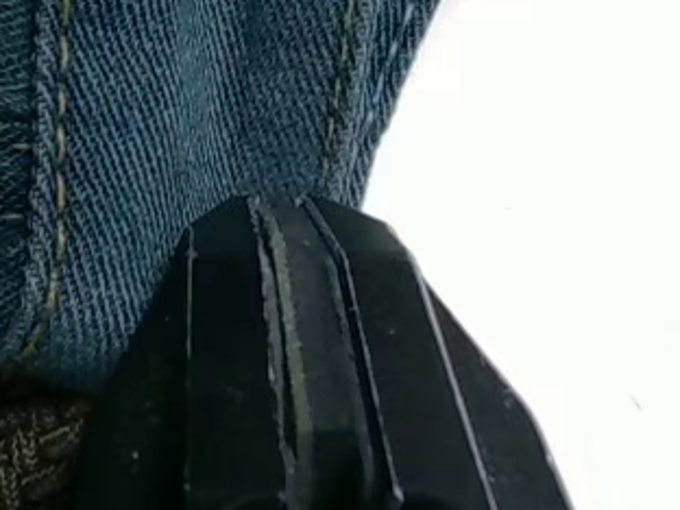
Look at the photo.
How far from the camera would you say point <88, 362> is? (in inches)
3.5 inches

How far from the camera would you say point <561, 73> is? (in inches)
4.6 inches

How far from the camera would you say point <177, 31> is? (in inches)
3.6 inches

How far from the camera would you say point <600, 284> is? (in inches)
4.6 inches

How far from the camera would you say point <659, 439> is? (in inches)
4.6 inches

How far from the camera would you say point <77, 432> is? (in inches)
3.4 inches

